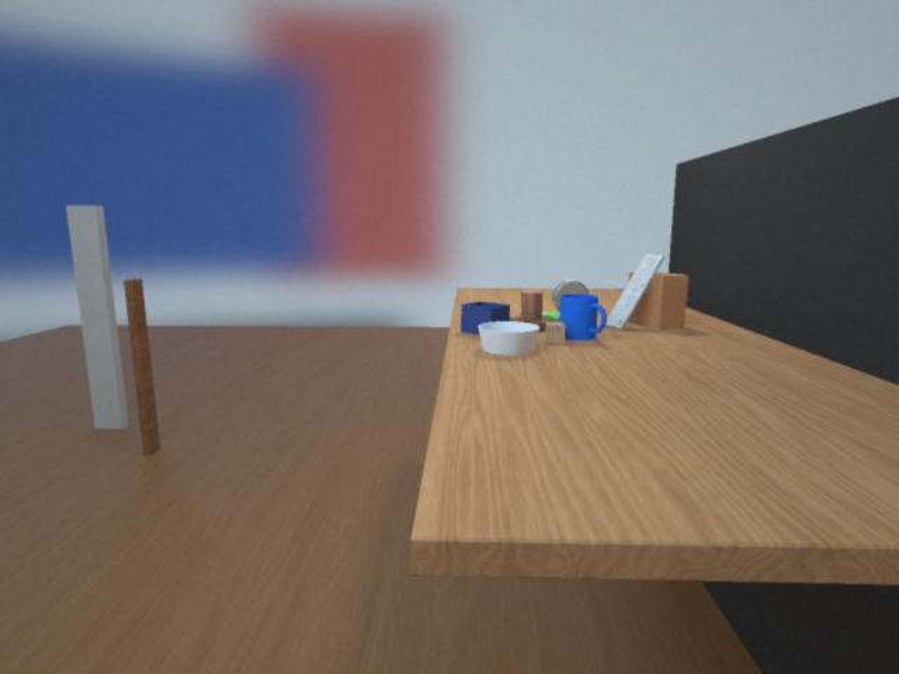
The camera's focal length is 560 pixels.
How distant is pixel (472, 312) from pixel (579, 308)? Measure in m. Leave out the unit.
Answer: 0.209
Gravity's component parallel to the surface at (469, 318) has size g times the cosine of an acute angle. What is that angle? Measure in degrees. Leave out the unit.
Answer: 0
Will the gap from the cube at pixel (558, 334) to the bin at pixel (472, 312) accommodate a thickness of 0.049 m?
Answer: Yes.
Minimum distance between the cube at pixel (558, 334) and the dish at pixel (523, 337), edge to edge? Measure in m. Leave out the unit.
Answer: 0.046
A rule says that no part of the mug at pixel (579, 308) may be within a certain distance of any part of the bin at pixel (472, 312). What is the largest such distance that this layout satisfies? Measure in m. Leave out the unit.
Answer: 0.100
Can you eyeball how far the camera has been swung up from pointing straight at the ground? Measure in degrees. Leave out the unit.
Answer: 79
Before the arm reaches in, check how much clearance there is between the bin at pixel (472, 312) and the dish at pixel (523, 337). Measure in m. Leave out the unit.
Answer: 0.063
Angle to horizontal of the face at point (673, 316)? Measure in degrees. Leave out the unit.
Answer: 90
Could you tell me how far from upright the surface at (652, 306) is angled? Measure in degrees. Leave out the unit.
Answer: 0
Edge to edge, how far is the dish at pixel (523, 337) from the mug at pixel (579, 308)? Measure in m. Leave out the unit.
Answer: 0.096
